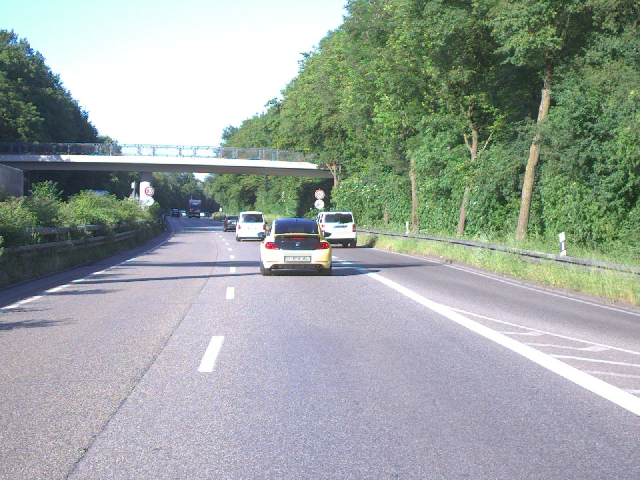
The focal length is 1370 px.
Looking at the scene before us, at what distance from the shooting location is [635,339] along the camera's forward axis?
18.5 metres

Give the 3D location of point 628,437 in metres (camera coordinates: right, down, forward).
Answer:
(2.15, 1.37, 9.55)

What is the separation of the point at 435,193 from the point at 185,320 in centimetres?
4674

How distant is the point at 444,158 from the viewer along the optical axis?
2480 inches

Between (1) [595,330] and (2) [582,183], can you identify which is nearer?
(1) [595,330]

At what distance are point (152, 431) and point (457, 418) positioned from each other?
2.34 meters

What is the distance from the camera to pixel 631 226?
121 feet

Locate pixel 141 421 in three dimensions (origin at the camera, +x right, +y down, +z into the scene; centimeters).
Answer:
(-132, 134, 1016)

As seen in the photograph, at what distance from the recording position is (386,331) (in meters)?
18.3

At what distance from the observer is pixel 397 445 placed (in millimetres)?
9069

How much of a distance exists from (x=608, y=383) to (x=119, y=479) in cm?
610

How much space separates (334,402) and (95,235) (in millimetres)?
35137

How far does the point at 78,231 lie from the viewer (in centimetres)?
4320

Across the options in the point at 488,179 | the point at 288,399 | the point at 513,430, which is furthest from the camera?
the point at 488,179

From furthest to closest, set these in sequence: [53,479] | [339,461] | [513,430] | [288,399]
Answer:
1. [288,399]
2. [513,430]
3. [339,461]
4. [53,479]

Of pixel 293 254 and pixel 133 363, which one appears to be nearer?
pixel 133 363

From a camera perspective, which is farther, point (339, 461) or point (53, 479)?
point (339, 461)

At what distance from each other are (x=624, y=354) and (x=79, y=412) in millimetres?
7728

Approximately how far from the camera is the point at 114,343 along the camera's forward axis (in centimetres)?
1615

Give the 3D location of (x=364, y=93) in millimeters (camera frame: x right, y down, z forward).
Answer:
(2416, -7870, 74309)

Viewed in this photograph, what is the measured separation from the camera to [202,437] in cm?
943

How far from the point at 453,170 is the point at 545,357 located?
1912 inches

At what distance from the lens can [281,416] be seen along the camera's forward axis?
33.7 ft
